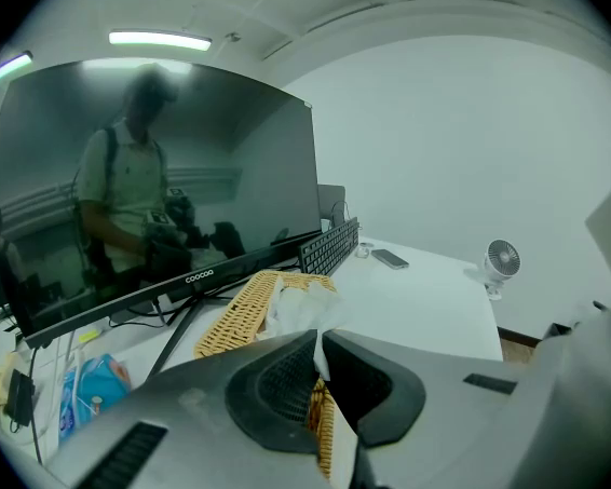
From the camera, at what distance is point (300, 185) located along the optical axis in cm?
36.2

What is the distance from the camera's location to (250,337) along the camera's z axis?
0.142 m

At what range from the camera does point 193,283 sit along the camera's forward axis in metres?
0.216

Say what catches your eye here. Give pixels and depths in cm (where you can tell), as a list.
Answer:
- large monitor (151, 181)
- tissue (292, 304)
- keyboard (328, 246): 41.6 cm
- box (242, 311): 17.8 cm

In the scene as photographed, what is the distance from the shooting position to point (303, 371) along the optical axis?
3.23 inches

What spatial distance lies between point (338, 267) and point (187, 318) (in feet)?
1.334

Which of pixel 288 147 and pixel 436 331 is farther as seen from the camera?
pixel 288 147

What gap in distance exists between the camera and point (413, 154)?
553mm

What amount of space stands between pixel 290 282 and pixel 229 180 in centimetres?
18.9

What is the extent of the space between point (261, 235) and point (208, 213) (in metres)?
0.103

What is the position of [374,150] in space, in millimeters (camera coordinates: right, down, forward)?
(314, -442, 666)

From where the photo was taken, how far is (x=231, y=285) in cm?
39.5

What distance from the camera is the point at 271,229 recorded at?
0.316 m

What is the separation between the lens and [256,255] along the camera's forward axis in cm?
29.5

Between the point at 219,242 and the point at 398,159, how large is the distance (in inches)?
29.28

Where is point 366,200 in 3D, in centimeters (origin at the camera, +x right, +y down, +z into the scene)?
(30.0, -22.2, 76.2)

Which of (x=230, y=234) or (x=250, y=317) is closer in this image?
(x=250, y=317)

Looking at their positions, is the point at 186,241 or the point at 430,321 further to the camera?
the point at 430,321
